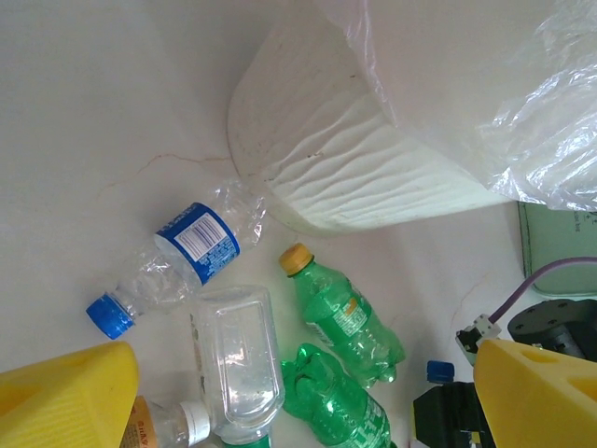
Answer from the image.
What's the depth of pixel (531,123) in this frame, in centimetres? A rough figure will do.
Around 15 centimetres.

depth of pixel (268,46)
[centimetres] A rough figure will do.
Around 29 centimetres.

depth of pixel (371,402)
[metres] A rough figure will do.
Around 0.33 metres.

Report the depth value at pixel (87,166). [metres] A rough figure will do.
Around 0.30 metres.

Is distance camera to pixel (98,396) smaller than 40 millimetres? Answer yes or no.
No.

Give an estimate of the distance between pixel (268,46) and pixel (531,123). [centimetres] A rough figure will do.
Around 21 centimetres.

